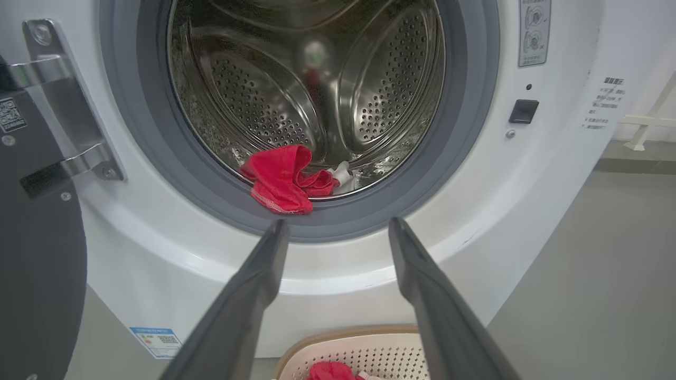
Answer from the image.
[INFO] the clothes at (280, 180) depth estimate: 33.0 cm
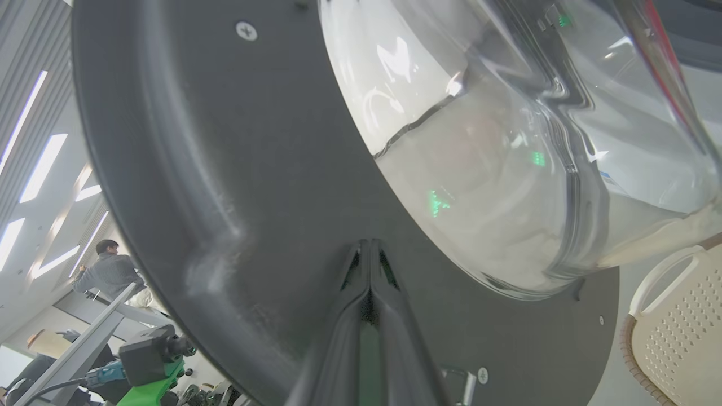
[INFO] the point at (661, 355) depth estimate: 28.5 cm
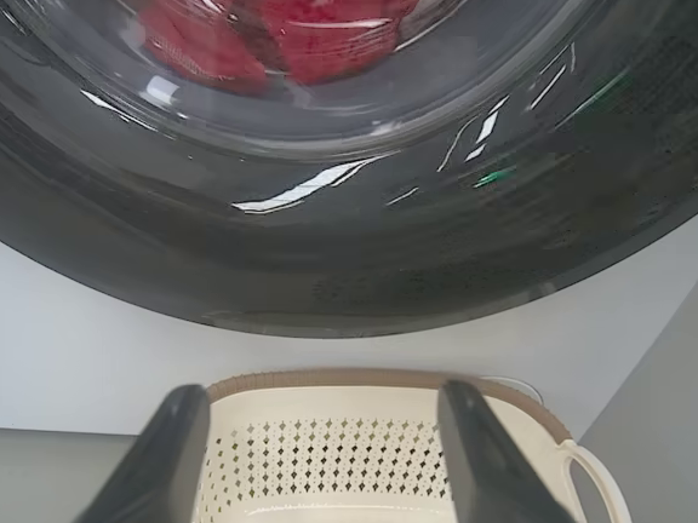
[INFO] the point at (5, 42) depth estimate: 26.7 cm
